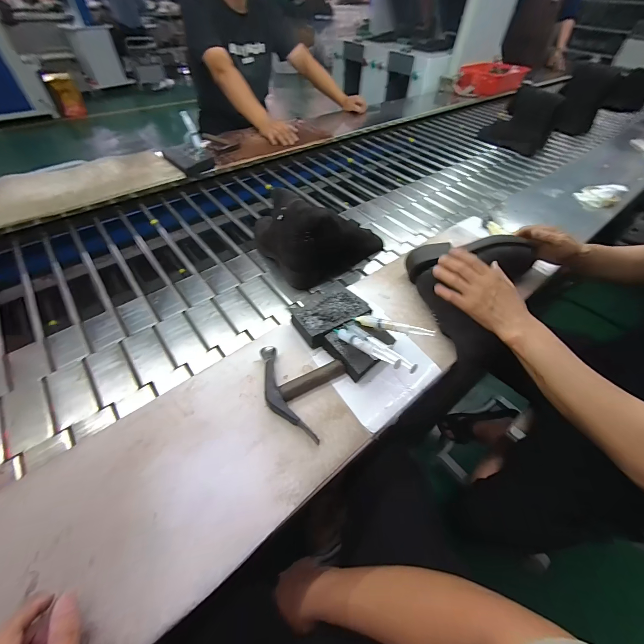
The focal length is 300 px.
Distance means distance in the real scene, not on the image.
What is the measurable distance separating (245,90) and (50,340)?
1.190m

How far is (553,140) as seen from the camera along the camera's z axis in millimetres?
1539

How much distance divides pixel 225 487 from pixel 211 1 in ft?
5.306

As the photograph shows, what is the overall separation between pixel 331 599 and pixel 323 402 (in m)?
0.260

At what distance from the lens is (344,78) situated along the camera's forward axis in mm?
2085

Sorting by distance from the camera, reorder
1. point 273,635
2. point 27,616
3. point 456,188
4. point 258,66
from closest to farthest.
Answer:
point 27,616 → point 273,635 → point 456,188 → point 258,66

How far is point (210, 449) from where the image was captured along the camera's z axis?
0.411 metres

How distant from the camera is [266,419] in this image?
440mm

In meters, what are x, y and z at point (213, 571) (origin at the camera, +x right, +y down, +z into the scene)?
(-0.121, 0.279, 0.331)

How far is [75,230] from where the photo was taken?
806 mm

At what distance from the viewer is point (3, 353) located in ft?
1.805

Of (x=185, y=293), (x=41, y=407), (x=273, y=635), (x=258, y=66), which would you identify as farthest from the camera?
(x=258, y=66)

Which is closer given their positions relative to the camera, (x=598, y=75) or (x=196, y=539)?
(x=196, y=539)

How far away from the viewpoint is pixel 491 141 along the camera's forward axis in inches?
55.02

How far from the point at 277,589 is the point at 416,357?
44.0 centimetres

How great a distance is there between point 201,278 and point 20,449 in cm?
42.4

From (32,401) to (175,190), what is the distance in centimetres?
73.5

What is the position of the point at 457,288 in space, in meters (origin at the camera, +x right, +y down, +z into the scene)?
(0.235, -0.059, 0.514)

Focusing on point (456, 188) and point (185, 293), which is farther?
point (456, 188)

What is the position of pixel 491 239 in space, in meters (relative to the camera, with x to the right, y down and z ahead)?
(0.345, -0.168, 0.603)

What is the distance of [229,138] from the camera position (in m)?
1.122

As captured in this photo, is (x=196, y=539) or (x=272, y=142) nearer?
(x=196, y=539)

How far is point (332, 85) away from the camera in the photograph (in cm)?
139.1
